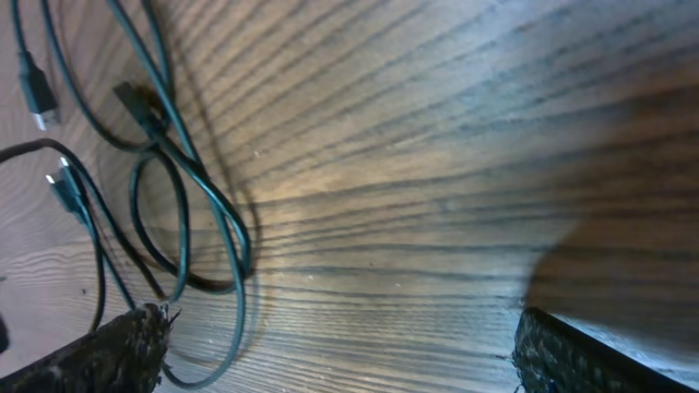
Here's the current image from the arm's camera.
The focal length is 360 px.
required vertical gripper shift to the plug at pixel x=42, y=105, wrist frame (centimeters; count down as positive) ... -3
end effector approach distance the plug at pixel x=42, y=105 (centimeters) ... 16
the plug at pixel x=42, y=105 lateral side vs the fingertips ... left
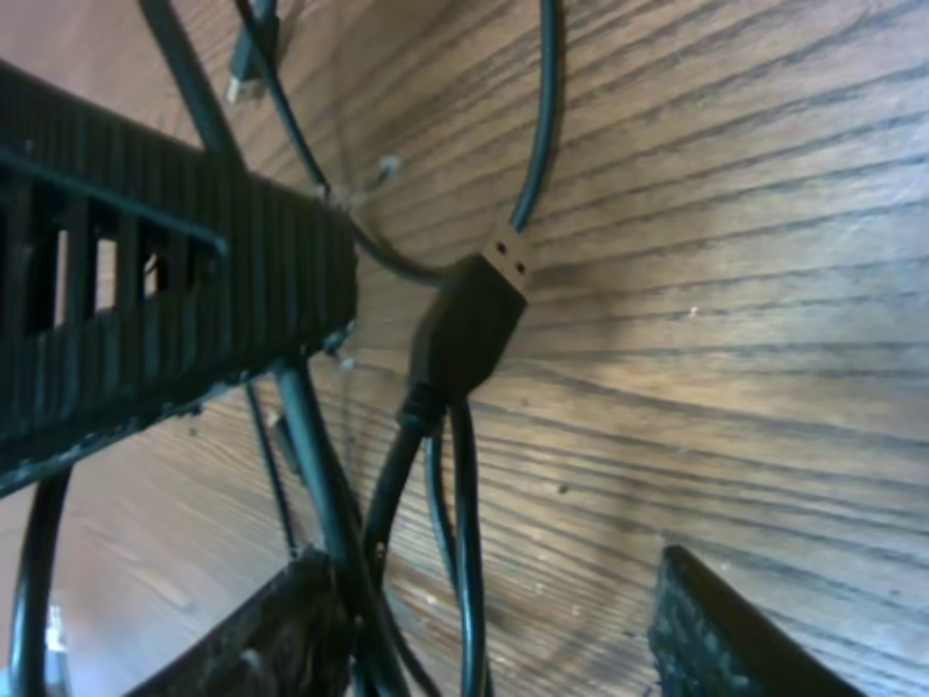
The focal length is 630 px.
required vertical gripper shift to the black plug at pixel x=242, y=70, wrist frame (centimeters; positive means down) ... -7
end effector approach distance the black plug at pixel x=242, y=70 (centimeters) ... 19
the black plug at pixel x=242, y=70 lateral side vs the fingertips ... left
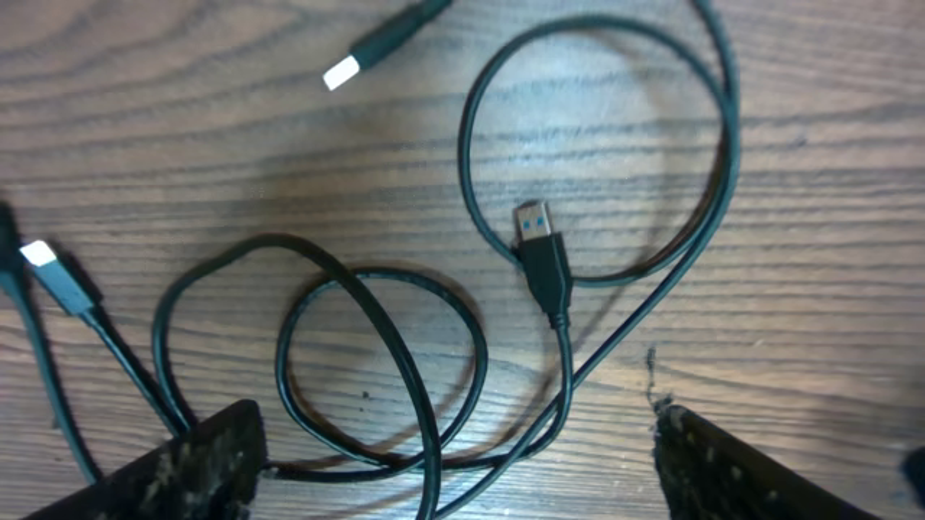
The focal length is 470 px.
end effector approach distance the USB plug at pixel x=541, y=250 (centimeters) ... 9
the USB plug at pixel x=541, y=250 lateral side vs the fingertips ... right
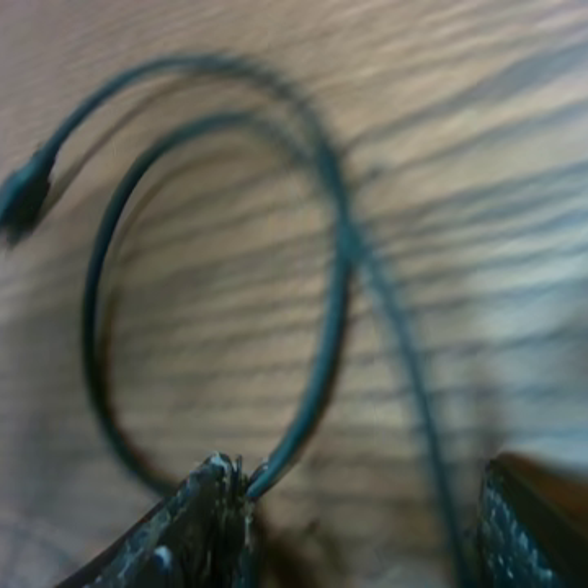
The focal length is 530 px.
end effector approach distance the black plug at pixel x=15, y=206 (centimeters) ... 11
the black plug at pixel x=15, y=206 lateral side vs the fingertips ... left
